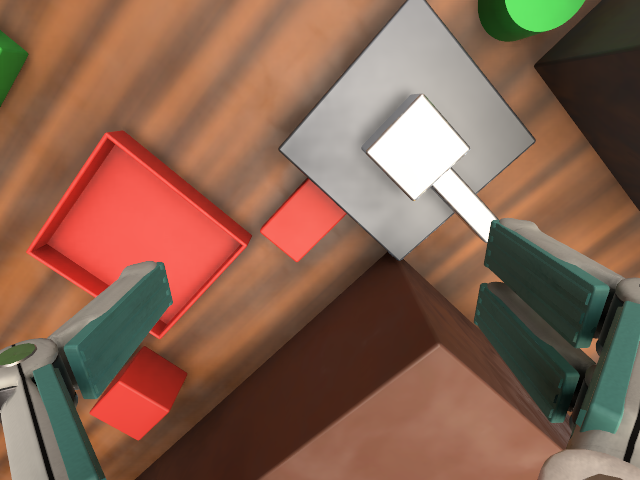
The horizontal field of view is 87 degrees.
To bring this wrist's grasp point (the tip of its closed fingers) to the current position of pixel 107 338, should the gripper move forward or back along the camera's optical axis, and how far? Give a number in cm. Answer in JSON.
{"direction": "back", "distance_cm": 3.7}

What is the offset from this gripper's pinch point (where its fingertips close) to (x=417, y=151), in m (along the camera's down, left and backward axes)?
(-0.065, -0.054, -0.063)

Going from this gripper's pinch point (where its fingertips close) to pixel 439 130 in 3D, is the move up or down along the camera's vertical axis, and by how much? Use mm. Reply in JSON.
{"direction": "up", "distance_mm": 76}

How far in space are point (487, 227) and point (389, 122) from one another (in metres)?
0.09

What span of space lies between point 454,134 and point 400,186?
0.04 meters

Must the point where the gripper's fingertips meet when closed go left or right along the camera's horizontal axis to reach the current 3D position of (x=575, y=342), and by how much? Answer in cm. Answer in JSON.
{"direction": "right", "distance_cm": 6.2}

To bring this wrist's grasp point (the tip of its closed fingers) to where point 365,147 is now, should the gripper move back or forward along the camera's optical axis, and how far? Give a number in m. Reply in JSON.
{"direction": "forward", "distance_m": 0.070}

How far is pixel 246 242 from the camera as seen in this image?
0.836 ft

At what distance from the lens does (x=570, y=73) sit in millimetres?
201

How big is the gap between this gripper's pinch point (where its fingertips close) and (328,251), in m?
0.15

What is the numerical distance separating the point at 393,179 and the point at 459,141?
4.2 cm

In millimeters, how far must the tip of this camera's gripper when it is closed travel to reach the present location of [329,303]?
173

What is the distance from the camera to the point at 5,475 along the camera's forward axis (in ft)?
1.25

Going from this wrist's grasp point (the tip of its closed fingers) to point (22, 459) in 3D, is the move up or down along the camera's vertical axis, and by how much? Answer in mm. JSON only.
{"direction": "down", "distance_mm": 25}

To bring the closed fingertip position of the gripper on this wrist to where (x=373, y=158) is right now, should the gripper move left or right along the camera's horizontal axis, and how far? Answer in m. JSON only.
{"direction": "right", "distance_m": 0.029}

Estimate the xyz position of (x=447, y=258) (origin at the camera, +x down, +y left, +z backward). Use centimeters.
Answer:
(1.6, -10.7, -28.1)

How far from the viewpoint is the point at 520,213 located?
0.874 ft

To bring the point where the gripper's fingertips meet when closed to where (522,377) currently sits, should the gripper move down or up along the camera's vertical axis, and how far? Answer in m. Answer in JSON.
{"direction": "down", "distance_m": 0.028}

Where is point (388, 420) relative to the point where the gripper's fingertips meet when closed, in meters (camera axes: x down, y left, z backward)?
(0.086, -0.036, -0.056)

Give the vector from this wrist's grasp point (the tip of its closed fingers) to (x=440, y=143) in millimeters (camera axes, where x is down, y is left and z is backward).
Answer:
(-70, -67, -61)
